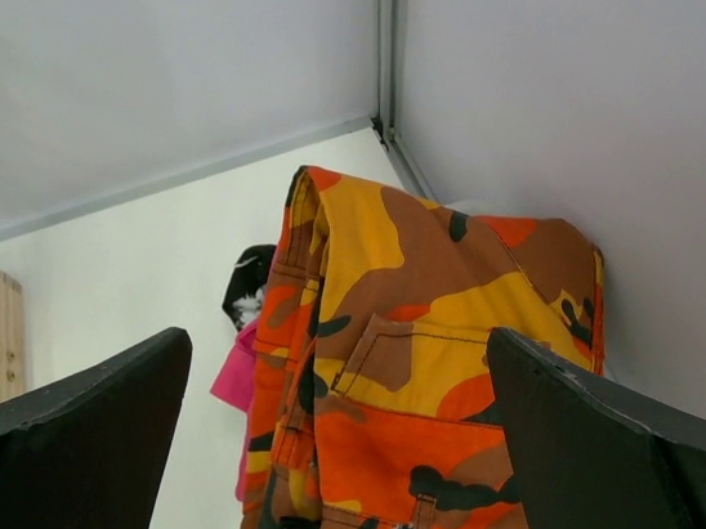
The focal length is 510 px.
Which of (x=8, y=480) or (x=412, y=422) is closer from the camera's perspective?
(x=8, y=480)

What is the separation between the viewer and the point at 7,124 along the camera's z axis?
0.560 meters

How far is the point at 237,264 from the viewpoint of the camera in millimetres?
442

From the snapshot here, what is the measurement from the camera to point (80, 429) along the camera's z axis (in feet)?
0.282

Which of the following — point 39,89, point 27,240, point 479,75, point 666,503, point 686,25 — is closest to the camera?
point 666,503

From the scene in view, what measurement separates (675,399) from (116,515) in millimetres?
391

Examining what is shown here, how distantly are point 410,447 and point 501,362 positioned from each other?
0.612 feet

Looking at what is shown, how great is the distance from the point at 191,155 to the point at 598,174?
0.524m

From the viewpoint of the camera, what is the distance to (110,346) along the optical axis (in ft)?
1.881

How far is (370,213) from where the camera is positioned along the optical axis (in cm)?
31.9

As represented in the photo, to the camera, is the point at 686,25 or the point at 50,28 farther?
the point at 50,28

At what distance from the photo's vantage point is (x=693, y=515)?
63 mm

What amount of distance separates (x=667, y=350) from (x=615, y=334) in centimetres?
5.3

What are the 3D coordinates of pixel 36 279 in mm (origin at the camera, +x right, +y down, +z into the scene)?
(-396, 19, 623)

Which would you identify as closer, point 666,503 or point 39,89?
point 666,503

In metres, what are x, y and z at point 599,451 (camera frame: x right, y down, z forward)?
(0.042, 0.032, 0.085)

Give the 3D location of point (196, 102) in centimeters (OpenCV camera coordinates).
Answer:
(-19.6, -20.3, 63.0)

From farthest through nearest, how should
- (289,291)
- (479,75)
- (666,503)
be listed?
(479,75) → (289,291) → (666,503)

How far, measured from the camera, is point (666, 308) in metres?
0.344

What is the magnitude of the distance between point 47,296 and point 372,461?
50.3cm

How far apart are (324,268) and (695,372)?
0.260 metres

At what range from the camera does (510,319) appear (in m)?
0.320

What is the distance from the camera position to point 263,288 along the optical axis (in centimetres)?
44.6
